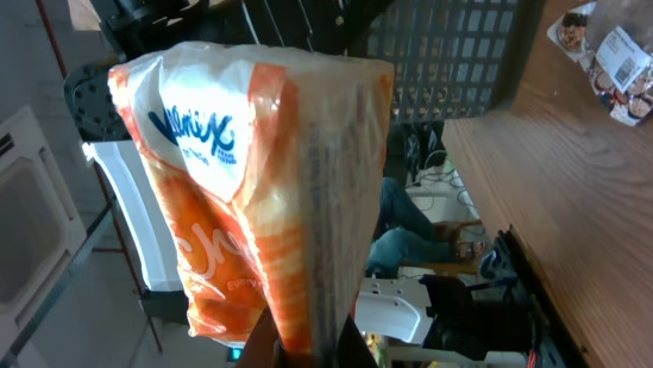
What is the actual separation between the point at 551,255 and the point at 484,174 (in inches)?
8.96

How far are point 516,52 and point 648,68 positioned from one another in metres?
0.26

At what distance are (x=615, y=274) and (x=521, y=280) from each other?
0.14 metres

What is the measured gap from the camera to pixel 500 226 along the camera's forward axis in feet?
2.04

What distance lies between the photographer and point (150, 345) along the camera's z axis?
14.586 ft

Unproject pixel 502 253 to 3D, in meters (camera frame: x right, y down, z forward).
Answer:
(0.253, 0.099, 0.557)

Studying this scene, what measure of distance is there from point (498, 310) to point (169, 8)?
1.576 ft

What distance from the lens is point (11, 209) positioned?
136.2cm

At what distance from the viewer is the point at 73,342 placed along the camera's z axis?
3.50 m

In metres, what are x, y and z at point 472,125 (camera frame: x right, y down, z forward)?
(0.283, -0.113, 0.753)

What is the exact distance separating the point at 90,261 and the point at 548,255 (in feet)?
13.90

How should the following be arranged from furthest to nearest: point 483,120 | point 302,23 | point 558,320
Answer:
point 483,120, point 558,320, point 302,23

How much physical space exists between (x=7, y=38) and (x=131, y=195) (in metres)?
3.84

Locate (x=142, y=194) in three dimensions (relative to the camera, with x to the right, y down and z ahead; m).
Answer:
(-0.169, 0.010, 0.349)

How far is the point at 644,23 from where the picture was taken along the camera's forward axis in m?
0.33

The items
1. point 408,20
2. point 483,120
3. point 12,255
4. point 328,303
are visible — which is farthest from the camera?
point 12,255

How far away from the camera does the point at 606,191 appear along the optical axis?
1.326 feet

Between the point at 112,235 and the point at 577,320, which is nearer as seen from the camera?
the point at 577,320

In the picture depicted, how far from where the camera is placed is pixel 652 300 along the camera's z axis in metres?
0.34

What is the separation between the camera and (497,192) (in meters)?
0.64

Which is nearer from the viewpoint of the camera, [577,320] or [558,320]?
[577,320]

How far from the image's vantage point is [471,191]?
0.74 m

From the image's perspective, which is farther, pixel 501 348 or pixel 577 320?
pixel 501 348
